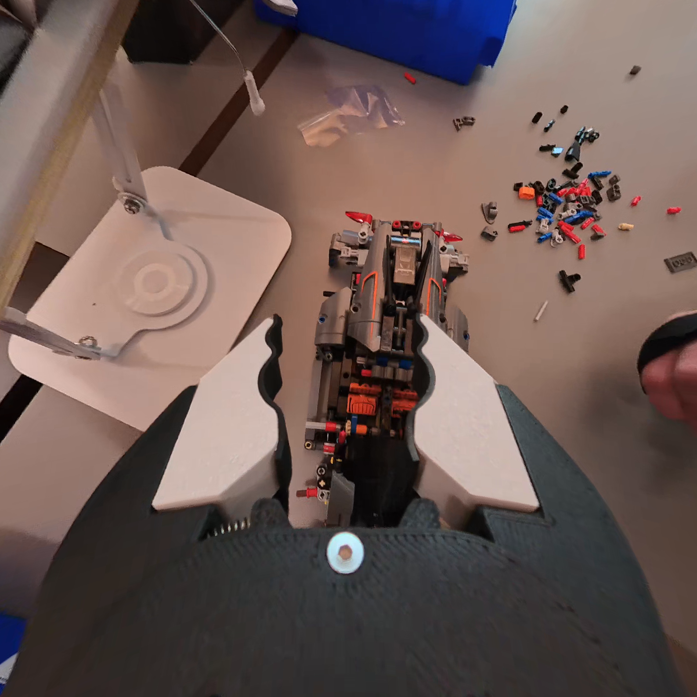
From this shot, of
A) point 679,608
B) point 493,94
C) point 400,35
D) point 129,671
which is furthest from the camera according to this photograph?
point 493,94

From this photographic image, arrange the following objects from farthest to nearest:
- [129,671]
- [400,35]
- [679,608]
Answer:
[400,35]
[679,608]
[129,671]

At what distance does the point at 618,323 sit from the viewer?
0.288 m

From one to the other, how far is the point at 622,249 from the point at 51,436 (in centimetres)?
55.2

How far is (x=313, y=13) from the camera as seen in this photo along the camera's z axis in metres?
0.326

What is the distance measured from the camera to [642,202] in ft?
1.059

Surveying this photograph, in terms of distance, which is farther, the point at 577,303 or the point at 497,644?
the point at 577,303

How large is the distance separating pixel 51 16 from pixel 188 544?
0.572 ft

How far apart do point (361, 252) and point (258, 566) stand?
22.8 centimetres

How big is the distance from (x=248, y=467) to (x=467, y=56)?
450 millimetres

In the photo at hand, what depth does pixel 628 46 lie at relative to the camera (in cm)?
37.9

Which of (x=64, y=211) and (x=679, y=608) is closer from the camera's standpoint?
(x=679, y=608)

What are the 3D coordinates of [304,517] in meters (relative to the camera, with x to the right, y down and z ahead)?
(-0.035, 0.133, 0.232)

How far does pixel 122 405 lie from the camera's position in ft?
0.788

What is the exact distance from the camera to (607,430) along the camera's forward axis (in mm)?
262

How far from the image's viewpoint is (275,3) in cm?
19.6

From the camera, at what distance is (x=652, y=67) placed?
14.67 inches

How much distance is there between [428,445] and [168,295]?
0.264 metres

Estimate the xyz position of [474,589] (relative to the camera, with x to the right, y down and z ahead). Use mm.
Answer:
(19, 37, 45)

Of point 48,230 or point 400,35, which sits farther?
point 400,35

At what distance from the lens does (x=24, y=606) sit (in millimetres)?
208

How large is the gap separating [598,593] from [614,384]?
30.4cm

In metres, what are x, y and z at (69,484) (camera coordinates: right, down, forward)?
(-0.215, 0.105, 0.228)
